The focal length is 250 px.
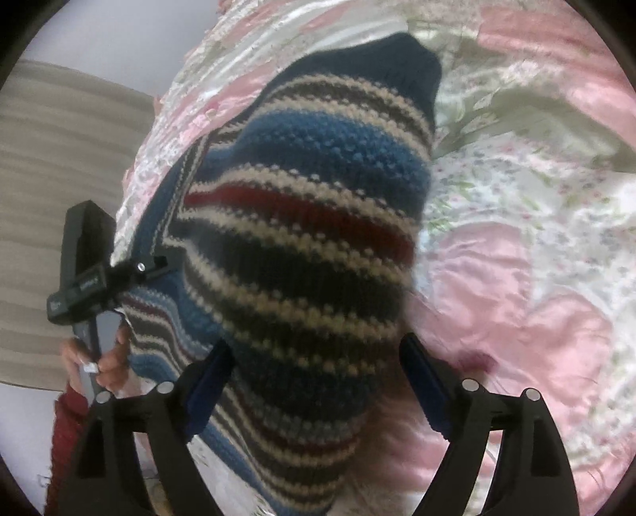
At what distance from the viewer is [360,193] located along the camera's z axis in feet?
0.264

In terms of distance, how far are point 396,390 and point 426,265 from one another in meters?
0.071

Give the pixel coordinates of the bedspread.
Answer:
(536, 278)

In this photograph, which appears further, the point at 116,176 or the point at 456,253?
the point at 116,176

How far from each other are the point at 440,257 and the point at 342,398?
0.089 m

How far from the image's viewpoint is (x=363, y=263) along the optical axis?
8.3 cm

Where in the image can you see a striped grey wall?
[59, 159]

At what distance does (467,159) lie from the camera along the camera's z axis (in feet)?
0.373

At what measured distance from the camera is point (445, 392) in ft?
0.227

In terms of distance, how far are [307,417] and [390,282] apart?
0.063 m

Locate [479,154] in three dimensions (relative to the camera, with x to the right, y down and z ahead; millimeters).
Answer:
(95, -68, 109)

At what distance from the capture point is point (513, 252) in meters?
0.097

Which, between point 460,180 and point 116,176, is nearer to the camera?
point 460,180

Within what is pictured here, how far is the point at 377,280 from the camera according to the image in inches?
3.36

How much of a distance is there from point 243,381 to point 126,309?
0.207 m

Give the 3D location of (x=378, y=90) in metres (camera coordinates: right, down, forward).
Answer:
(0.026, -0.076, 0.081)

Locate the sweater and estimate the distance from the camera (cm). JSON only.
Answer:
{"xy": [302, 222], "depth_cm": 8.1}

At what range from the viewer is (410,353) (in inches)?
3.86

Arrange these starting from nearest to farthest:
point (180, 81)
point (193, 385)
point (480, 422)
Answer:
point (480, 422) < point (193, 385) < point (180, 81)

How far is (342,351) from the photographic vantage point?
3.32 inches
